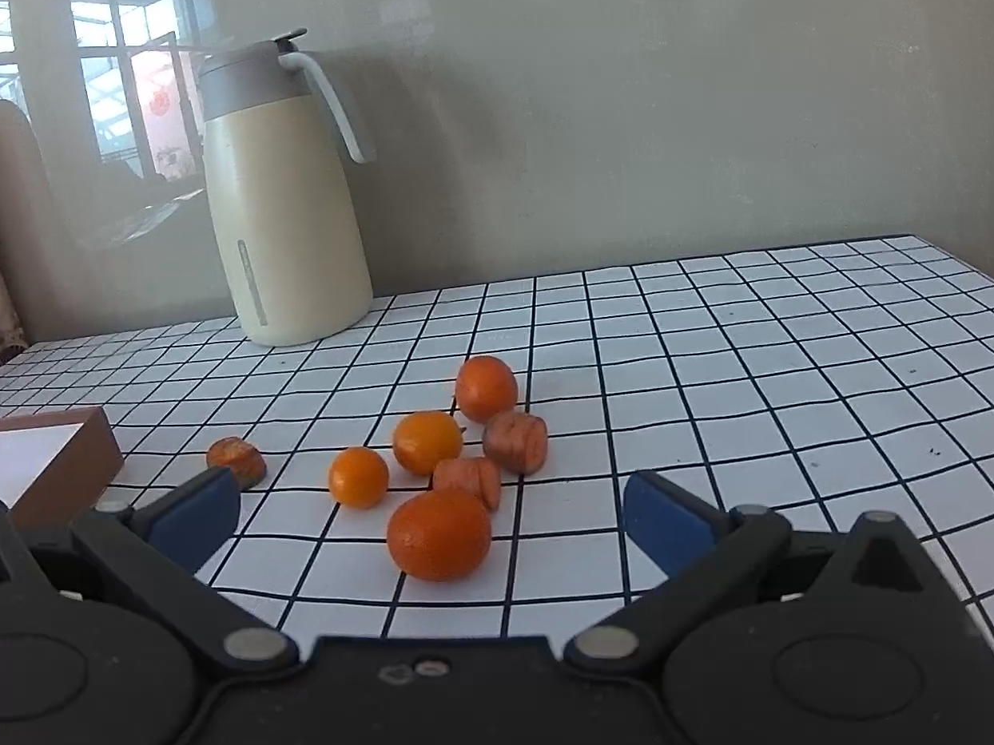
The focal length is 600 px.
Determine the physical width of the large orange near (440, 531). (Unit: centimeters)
Around 4.2 centimeters across.
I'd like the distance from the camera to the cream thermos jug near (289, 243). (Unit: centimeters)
Depth: 50.0 centimeters.
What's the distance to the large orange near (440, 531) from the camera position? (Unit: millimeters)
That's 225 millimeters.
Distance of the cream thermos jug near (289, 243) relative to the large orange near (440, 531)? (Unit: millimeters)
About 340 millimeters, straight-line.
